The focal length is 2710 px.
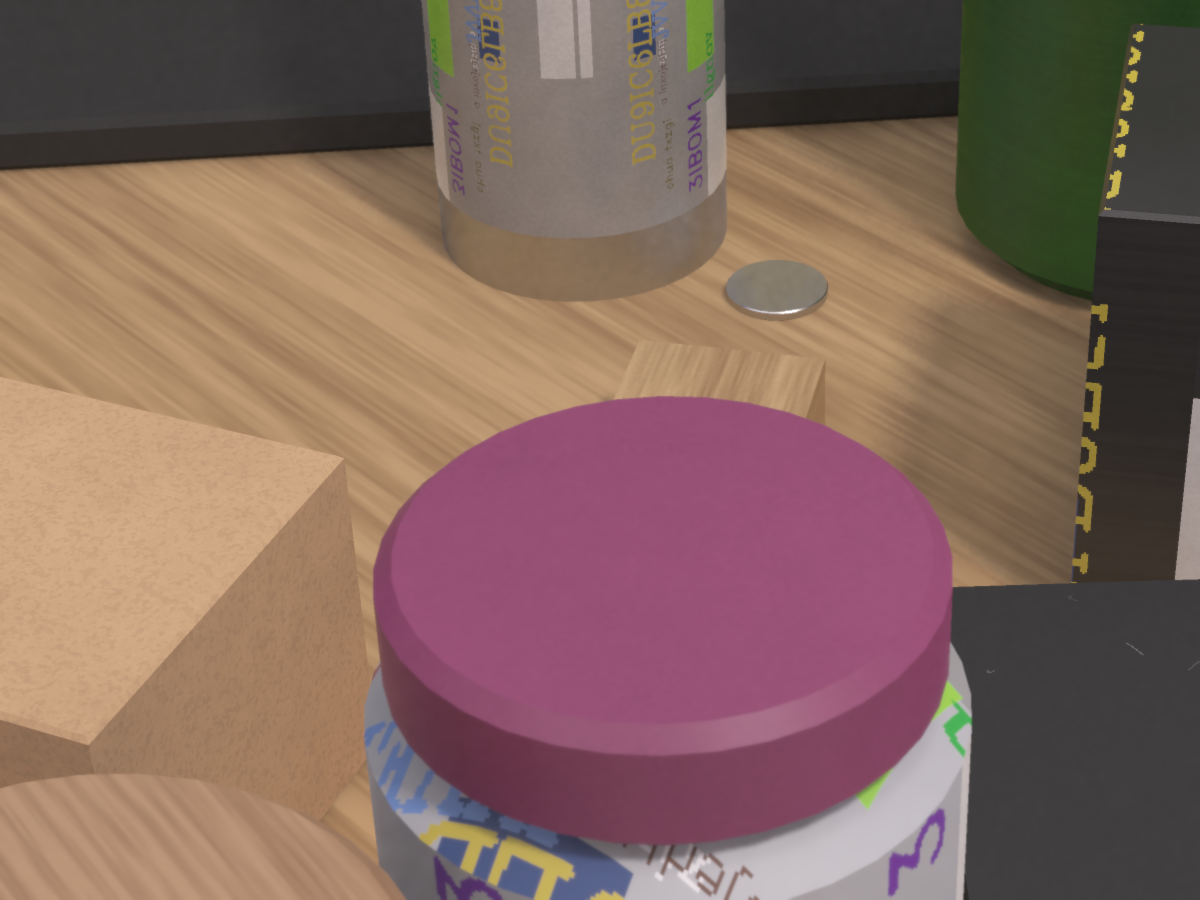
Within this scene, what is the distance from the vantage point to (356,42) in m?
0.625

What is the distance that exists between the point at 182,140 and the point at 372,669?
0.187 meters

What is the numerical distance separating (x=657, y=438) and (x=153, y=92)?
1.150 feet

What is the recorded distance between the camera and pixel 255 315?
0.552 metres

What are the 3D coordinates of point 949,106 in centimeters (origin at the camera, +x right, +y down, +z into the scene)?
(7.8, -7.7, 60.6)

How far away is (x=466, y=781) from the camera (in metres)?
0.258

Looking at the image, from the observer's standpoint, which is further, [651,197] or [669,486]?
[651,197]

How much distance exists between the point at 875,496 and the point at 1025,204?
0.271m

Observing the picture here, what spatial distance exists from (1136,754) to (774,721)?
11.1 centimetres

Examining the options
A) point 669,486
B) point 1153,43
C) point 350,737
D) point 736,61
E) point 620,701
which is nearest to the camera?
point 620,701

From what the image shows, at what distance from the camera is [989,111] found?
1.753ft

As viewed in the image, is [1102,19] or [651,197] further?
[651,197]

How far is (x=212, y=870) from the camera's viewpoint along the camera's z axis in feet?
0.834

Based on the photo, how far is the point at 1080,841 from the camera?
333 millimetres

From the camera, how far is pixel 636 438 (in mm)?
285

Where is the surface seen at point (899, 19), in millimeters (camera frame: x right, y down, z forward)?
(69, -99, 624)

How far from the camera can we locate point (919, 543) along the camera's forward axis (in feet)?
0.879
